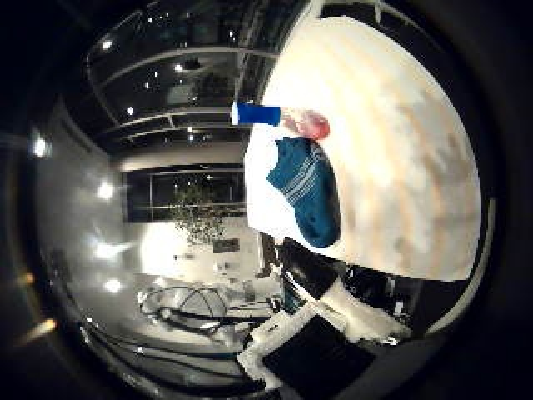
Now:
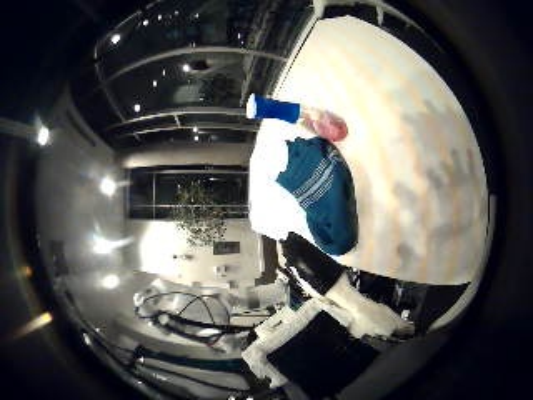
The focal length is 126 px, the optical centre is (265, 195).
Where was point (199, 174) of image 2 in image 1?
[196, 173]
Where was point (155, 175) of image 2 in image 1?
[152, 177]
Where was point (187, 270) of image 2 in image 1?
[188, 270]
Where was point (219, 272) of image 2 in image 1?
[219, 270]
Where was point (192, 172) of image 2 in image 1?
[190, 172]
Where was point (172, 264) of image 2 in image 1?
[173, 264]
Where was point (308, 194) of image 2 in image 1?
[295, 191]
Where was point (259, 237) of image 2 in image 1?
[257, 234]
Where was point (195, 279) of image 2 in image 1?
[196, 277]
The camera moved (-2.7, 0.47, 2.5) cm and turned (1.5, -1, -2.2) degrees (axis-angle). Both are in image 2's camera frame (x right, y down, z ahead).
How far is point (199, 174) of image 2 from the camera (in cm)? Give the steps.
In image 1: (196, 173)
Lens distortion: too large to triangulate
Depth ≈ 344.9 cm
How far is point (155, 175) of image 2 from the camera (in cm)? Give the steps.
In image 1: (152, 177)
Lens distortion: too large to triangulate
Depth ≈ 302.9 cm
